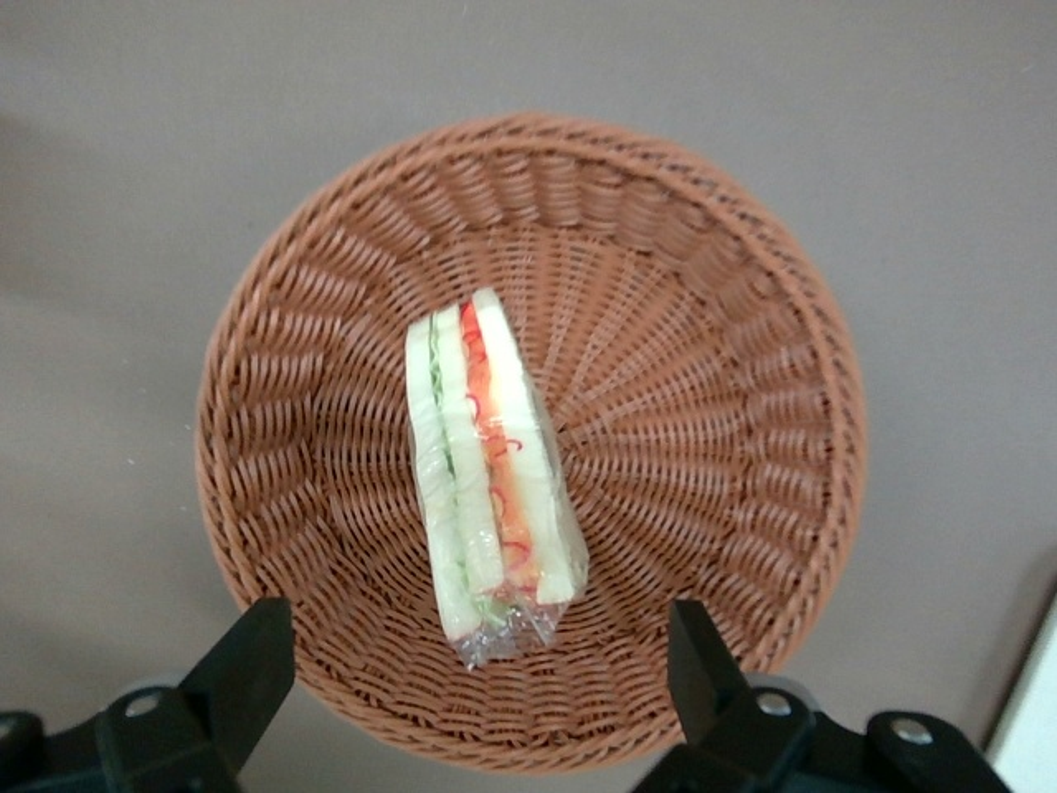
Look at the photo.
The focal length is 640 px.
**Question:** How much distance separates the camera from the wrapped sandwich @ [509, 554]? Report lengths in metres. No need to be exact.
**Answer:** The wrapped sandwich @ [509, 554] sits about 0.23 m away.

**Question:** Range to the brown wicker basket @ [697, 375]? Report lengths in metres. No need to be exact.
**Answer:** I'd estimate 0.31 m.

